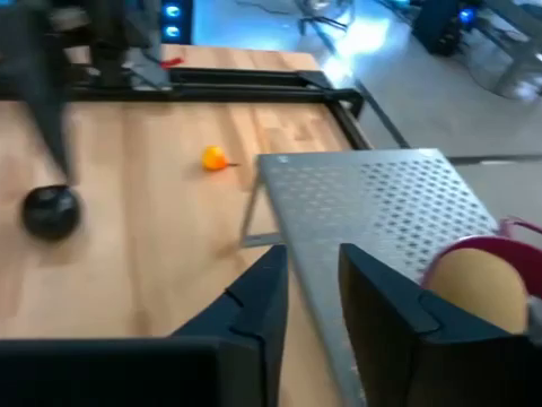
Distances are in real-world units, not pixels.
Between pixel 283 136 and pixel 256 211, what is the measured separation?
0.555 feet

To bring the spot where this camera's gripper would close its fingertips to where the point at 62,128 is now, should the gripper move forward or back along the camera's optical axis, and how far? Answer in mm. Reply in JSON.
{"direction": "forward", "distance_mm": 66}

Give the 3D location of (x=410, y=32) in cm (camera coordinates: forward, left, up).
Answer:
(334.9, -129.9, 159.4)

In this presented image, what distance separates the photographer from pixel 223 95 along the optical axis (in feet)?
2.006

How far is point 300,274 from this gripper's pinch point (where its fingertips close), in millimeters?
166

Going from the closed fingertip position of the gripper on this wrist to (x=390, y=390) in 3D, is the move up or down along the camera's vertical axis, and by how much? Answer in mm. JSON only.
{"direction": "down", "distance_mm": 18}

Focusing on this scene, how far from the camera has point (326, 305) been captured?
0.256m

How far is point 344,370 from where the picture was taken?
0.752 ft

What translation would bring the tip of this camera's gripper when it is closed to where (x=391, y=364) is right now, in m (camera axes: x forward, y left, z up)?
(-0.040, -0.008, -0.013)

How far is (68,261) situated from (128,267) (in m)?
0.059

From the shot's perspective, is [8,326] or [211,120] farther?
[211,120]

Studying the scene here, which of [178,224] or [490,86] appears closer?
[178,224]

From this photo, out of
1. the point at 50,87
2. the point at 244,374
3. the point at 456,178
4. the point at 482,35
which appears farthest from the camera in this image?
the point at 482,35

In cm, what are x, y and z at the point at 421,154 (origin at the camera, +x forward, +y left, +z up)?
(39.9, -16.6, 5.4)

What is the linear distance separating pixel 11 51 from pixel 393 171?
31.6 centimetres

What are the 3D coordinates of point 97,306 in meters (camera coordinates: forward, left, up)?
(0.360, 0.166, -0.099)

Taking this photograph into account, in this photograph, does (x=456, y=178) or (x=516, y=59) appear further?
(x=516, y=59)

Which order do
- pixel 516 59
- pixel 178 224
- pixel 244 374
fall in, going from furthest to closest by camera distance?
pixel 516 59
pixel 178 224
pixel 244 374

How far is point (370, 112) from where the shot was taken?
7.544 ft

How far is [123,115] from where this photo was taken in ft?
1.797

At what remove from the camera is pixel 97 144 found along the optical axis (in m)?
0.501

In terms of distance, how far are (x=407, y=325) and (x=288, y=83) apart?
2.182 feet

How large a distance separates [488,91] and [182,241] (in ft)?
10.477

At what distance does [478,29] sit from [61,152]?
367.8 cm

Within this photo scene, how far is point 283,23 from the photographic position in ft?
9.585

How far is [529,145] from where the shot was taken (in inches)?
94.79

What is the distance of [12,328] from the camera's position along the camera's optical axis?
33.4 centimetres
